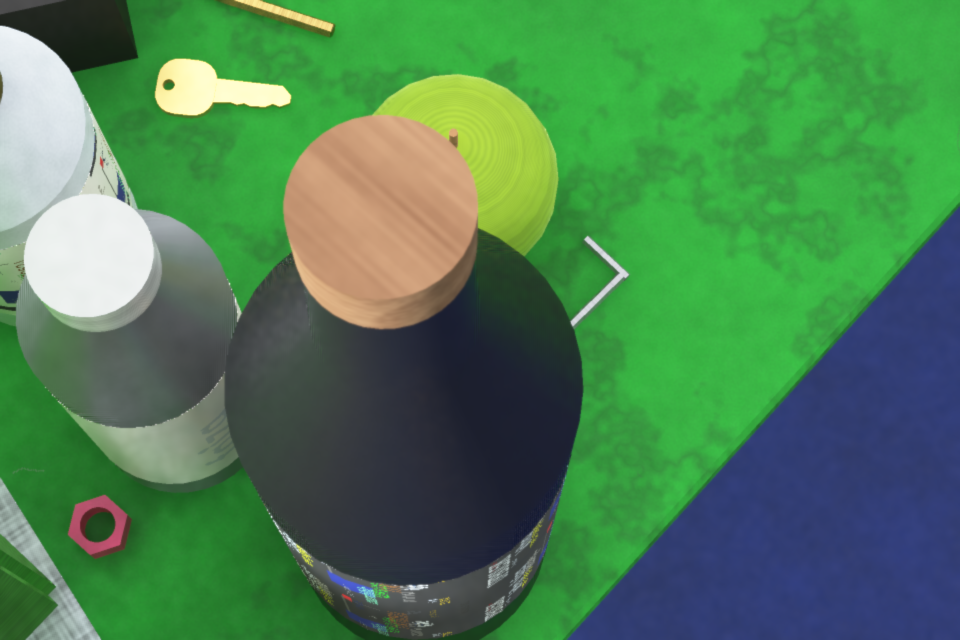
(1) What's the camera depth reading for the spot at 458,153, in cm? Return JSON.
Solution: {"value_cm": 30.0}
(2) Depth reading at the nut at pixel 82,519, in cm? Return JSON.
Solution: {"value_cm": 58.1}
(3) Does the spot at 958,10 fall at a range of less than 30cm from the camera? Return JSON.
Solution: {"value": false}
